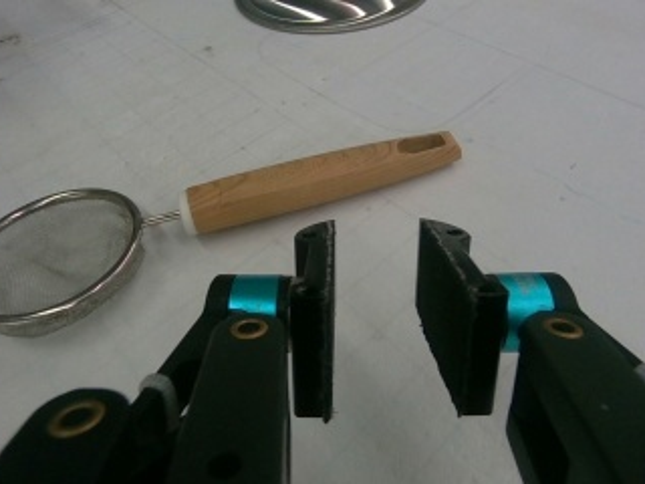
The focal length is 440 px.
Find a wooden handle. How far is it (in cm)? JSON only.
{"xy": [281, 188], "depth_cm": 17.6}
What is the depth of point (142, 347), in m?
0.157
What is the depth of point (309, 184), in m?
0.179
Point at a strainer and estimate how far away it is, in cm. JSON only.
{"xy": [51, 259], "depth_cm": 18.6}
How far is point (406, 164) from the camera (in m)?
0.188
